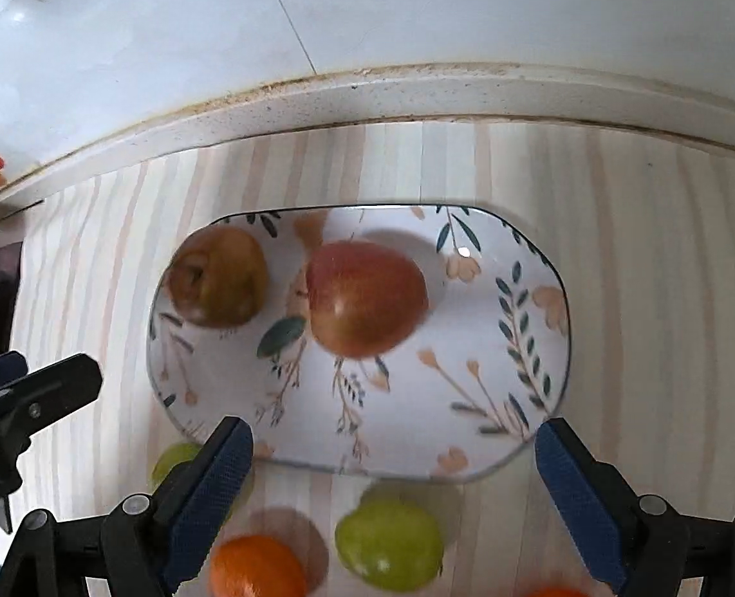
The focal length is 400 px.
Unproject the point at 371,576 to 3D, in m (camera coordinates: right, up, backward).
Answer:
(0.000, -0.149, -0.175)

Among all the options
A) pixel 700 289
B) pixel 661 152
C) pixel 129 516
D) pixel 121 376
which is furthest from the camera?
pixel 121 376

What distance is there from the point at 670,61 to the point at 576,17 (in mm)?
83

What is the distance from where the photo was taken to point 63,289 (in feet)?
1.12

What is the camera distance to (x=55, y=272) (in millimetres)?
352

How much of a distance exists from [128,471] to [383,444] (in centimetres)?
23.1

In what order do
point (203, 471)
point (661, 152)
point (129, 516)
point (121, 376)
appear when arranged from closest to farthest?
point (129, 516) → point (203, 471) → point (661, 152) → point (121, 376)

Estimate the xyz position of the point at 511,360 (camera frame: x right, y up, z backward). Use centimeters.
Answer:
(8.3, -3.6, -21.8)

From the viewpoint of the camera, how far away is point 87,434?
0.29m

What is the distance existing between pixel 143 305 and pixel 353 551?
25.6 centimetres

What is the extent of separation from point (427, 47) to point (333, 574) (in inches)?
14.11

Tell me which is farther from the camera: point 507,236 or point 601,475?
point 507,236

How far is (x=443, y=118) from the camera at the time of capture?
0.28 meters

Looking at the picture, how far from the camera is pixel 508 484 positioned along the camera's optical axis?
0.21 meters

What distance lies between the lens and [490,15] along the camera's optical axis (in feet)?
0.63

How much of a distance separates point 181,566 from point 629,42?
1.080ft

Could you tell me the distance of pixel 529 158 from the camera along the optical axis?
0.837 ft

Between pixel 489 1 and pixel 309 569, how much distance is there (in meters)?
0.38

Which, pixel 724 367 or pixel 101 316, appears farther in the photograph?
pixel 101 316

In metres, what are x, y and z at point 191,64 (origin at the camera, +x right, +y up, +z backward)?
(-0.135, 0.177, -0.242)

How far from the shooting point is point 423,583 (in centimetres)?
17.3

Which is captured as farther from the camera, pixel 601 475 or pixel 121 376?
pixel 121 376

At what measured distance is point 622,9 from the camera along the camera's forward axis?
0.15m
